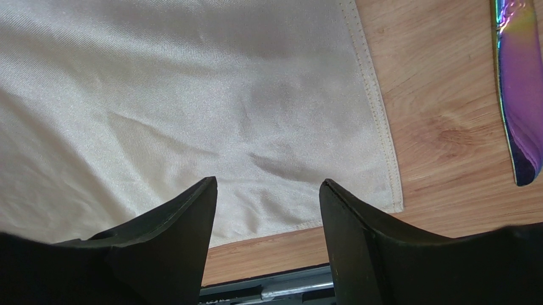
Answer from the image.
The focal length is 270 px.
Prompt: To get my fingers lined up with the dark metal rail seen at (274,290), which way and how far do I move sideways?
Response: Right by 0.8 cm.

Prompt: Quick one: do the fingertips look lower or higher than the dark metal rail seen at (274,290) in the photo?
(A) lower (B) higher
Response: (B) higher

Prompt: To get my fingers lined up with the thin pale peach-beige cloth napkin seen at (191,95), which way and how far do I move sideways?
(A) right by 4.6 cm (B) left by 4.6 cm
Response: (B) left by 4.6 cm

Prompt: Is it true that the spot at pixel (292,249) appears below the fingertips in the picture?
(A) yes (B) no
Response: (A) yes

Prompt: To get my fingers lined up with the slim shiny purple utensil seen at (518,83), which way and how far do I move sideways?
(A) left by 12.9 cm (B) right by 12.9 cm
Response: (B) right by 12.9 cm

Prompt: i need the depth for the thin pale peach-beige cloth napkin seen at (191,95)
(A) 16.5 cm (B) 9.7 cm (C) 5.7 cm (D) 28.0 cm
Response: (A) 16.5 cm

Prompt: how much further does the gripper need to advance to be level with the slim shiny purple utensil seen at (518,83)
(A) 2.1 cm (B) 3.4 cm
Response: (B) 3.4 cm

